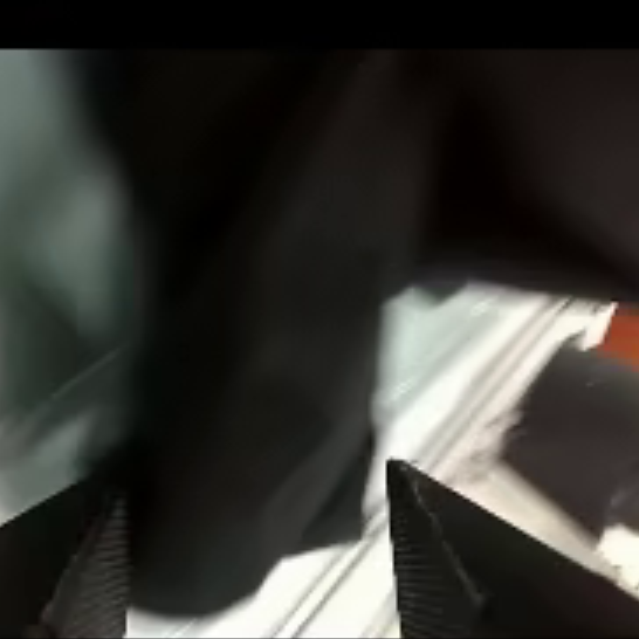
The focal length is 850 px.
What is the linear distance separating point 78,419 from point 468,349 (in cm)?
26.6

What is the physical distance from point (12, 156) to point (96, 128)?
0.02 metres

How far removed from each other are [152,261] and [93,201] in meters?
0.02

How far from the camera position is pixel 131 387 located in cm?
17.5

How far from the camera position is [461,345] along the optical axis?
388mm

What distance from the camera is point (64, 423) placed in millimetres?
161

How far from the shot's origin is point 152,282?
0.17 m

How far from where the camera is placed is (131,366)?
0.567ft

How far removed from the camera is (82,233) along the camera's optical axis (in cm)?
14.6

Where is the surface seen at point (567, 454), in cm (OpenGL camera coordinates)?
(13.5, -7.4, -46.6)

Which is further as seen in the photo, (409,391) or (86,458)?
(409,391)

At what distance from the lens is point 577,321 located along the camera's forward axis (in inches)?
21.01

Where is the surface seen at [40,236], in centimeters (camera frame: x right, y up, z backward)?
(-4.6, 1.4, -13.7)

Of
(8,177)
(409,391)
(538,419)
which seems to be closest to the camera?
(8,177)

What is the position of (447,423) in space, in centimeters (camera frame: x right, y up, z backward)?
(6.3, -5.1, -42.0)

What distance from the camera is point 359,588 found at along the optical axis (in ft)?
1.28

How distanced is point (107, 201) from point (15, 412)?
41 mm

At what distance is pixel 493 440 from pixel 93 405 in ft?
1.08

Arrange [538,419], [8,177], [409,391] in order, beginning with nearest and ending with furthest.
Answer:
[8,177] < [409,391] < [538,419]

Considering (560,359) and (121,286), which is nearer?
(121,286)

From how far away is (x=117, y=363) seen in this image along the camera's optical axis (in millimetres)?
168

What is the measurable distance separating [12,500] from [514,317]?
344 millimetres

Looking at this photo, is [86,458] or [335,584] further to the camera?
[335,584]
